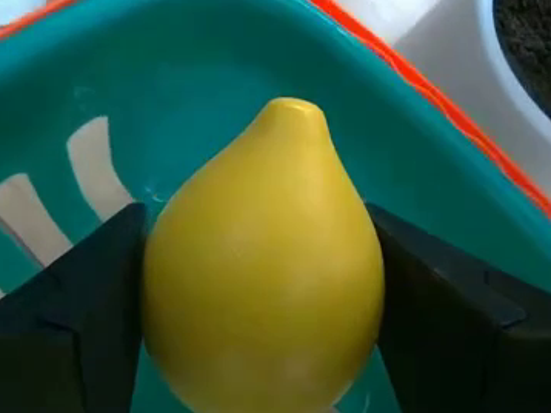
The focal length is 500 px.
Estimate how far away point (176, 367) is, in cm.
8.4
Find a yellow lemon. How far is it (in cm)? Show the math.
Location: (265, 256)
Opposite edges: (145, 258), (380, 258)
Size in the image = 380 − 145 = 235 px
Actual size ≈ 4.0 cm
Depth = focal length × actual size / size in the image = 500 × 4.0 / 235 = 8.5 cm
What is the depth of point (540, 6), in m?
0.184
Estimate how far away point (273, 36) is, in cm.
12.8
